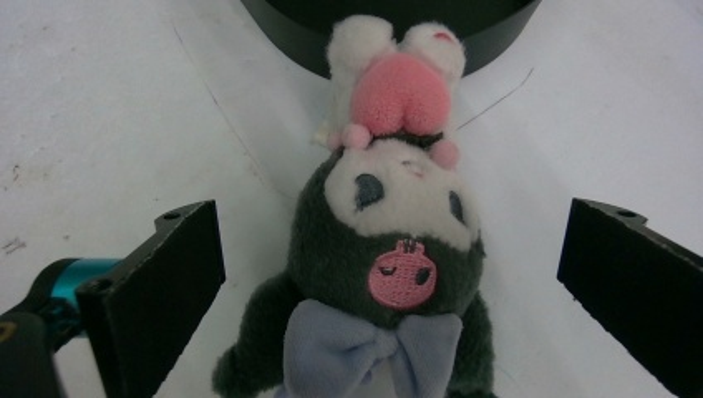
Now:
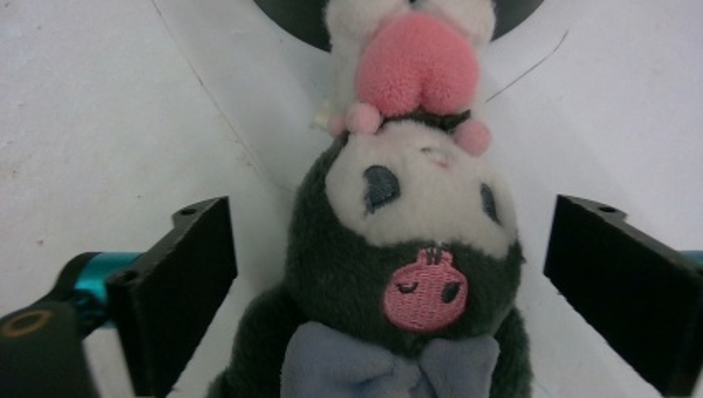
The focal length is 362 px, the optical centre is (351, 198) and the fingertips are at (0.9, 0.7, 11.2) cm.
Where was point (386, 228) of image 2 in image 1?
[372, 223]
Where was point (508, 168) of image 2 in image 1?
[481, 181]
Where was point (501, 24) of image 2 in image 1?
[470, 64]
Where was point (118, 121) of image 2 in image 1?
[140, 133]
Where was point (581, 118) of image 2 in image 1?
[543, 141]
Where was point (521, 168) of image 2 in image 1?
[492, 182]
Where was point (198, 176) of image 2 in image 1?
[209, 183]
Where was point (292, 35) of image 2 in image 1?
[297, 63]
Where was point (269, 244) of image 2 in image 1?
[271, 242]
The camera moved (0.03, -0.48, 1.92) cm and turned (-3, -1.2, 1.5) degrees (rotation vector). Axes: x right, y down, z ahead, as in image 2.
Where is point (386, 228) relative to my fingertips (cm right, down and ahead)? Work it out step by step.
Same point in image 1: (372, 223)
Lens distortion: small
With the camera's turn undone = (372, 223) rotated by (3, 1.2, -1.5) degrees = (380, 203)
Parallax in y = 203 − 228 = -25 px
Pixels from centre = 203 − 198 = 5 px
Depth = (focal length × move down − pixels from centre × move ahead) ÷ parallax = (362 × (-0.48) − 5 × 1.92) ÷ (-25) = (-173.76 − 9.6) ÷ (-25) = -183.36 ÷ (-25) = 7.3 cm
Right of the camera = (x − centre x) × depth ÷ focal length = (386 − 351) × 7.3 ÷ 362 = 0.7 cm
Down from the camera = (y − centre y) × depth ÷ focal length = (228 − 198) × 7.3 ÷ 362 = 0.6 cm
Offset = (right, down, depth) − fingertips = (0.7, 0.6, 7.3) − (0.9, 0.7, 11.2) = (-0.2, -0.1, -3.9) cm
Between the fingers? maybe
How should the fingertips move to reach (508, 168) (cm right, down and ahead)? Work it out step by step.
Same point in image 1: (481, 181)
Lens distortion: small
With the camera's turn undone = (481, 181) rotated by (3, 1.2, -1.5) degrees = (489, 158)
Parallax in x = 489 − 508 = -19 px
Pixels from centre = 489 − 351 = 138 px
Depth = (focal length × move right − pixels from centre × move ahead) ÷ parallax = (362 × 0.03 − 138 × 1.92) ÷ (-19) = (10.86 − 264.96) ÷ (-19) = -254.1 ÷ (-19) = 13.4 cm
Right of the camera = (x − centre x) × depth ÷ focal length = (508 − 351) × 13.4 ÷ 362 = 5.8 cm
Down from the camera = (y − centre y) × depth ÷ focal length = (168 − 198) × 13.4 ÷ 362 = -1.1 cm
Offset = (right, down, depth) − fingertips = (5.8, -1.1, 13.4) − (0.9, 0.7, 11.2) = (4.9, -1.8, 2.2) cm
Between the fingers? no
